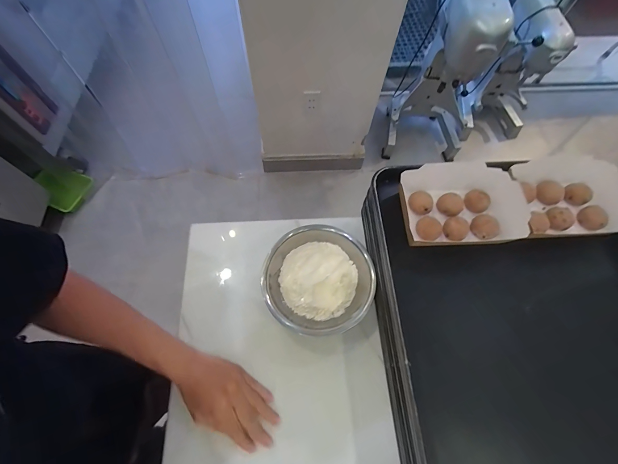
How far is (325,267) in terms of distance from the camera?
0.523 meters

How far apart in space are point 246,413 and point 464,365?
373mm

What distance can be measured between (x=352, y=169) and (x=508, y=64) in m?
1.008

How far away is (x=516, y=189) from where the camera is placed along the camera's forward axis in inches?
18.18

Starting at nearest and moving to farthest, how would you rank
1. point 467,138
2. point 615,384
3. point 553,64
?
point 615,384
point 553,64
point 467,138

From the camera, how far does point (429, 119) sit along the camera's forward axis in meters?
1.765

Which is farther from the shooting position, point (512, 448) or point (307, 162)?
point (307, 162)

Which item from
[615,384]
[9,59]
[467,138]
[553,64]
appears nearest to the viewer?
[615,384]

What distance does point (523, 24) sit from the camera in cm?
141.7

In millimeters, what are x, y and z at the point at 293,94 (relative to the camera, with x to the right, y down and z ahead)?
(-68, -608, 1302)

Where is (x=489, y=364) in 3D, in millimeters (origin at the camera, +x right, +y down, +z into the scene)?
(307, 225, 501)

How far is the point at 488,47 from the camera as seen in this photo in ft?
3.562

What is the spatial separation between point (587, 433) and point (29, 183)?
193.6 centimetres

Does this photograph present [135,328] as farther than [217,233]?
No

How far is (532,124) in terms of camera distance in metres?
1.998

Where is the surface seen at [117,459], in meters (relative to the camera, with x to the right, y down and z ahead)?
(-0.311, 0.368, 0.476)

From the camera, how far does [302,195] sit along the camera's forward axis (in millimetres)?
1771

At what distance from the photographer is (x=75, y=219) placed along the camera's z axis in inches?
62.75

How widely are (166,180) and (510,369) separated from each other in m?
1.753

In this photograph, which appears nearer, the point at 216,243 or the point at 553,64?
the point at 216,243

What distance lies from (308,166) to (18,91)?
139.7 centimetres

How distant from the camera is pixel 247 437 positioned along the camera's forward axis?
1.356 ft

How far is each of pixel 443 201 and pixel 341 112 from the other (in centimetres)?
99.3
